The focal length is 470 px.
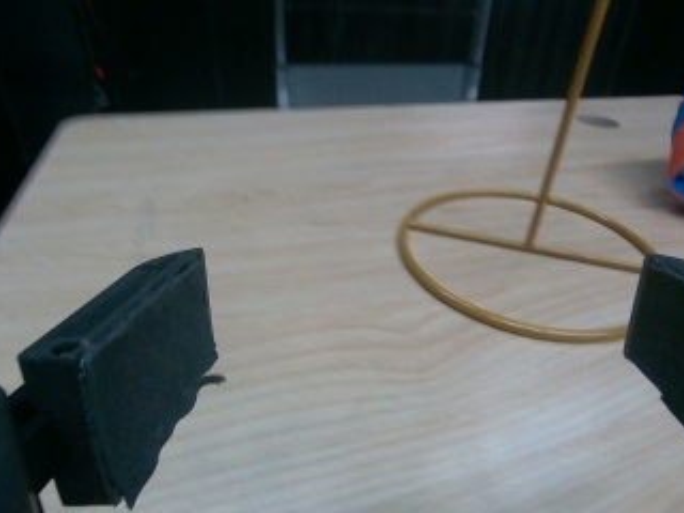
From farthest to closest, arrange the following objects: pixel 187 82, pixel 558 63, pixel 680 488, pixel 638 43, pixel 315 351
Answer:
1. pixel 558 63
2. pixel 187 82
3. pixel 638 43
4. pixel 315 351
5. pixel 680 488

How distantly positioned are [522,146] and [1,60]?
120.0cm

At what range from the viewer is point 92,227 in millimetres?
293

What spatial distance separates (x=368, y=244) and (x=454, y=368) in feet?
0.345

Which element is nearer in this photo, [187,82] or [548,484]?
[548,484]

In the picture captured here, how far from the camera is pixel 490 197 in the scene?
1.113 feet

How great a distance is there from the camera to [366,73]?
1.739 meters

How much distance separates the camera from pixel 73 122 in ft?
1.481

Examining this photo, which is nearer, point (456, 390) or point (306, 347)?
point (456, 390)

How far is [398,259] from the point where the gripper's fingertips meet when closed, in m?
0.157

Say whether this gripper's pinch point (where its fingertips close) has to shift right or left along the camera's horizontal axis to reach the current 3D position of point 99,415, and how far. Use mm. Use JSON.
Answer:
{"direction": "left", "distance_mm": 50}

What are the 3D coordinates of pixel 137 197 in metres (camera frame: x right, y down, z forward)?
(-0.138, -0.040, 0.326)

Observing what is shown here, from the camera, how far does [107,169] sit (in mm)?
365

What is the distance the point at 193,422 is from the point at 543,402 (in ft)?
0.451

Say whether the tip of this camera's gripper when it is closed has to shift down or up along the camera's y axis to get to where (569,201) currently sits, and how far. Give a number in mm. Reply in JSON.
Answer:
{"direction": "up", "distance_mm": 49}

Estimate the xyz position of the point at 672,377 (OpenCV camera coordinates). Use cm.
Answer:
(6.1, 2.2, 8.1)

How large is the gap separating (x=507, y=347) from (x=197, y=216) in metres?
0.206

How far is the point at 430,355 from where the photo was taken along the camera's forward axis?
0.205 metres

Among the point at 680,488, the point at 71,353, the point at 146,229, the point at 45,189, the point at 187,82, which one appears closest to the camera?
the point at 71,353

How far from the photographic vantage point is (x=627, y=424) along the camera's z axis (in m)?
0.174

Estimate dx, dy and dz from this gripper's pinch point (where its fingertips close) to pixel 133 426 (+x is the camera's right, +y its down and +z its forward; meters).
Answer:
(-0.049, 0.017, -0.042)

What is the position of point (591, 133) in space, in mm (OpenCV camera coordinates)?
(267, -132, 477)

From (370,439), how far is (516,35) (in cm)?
249.9

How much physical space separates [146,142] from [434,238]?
276mm

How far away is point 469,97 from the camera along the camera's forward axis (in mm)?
1820

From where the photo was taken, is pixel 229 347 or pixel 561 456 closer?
pixel 561 456

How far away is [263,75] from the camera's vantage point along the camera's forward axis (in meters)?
1.644
